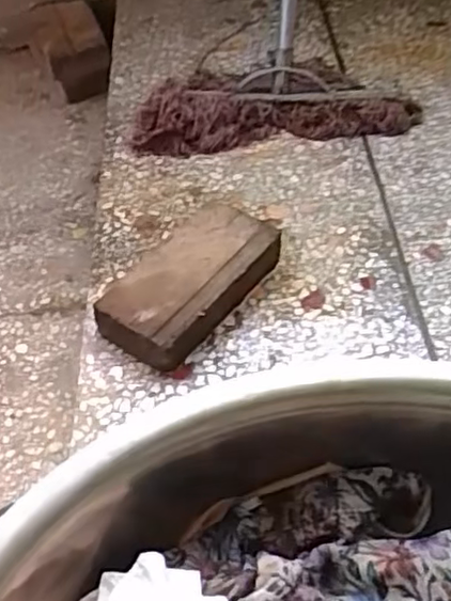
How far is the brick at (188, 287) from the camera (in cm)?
76.7
